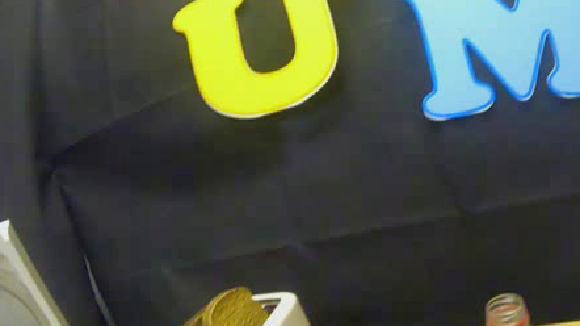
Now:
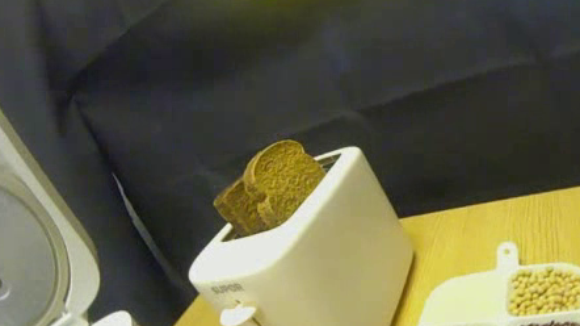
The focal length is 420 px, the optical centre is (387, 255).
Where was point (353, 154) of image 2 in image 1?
[290, 301]
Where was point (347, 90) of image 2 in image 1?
[296, 222]
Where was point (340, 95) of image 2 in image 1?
[290, 225]
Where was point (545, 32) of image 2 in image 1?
[470, 189]
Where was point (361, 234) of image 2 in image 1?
out of view
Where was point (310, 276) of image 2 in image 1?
out of view
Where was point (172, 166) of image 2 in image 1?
[138, 257]
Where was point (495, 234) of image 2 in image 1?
out of view
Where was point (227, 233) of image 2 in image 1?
out of view
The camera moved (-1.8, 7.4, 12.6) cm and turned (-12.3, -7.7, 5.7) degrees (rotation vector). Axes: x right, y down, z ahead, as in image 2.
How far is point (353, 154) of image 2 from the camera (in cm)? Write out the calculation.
Match in image 1: (290, 301)
Lens distortion: too large to triangulate
Depth by eye: about 41.6 cm
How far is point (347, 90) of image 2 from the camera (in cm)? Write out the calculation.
Match in image 1: (296, 222)
Lens distortion: too large to triangulate
Depth by eye: about 60.9 cm
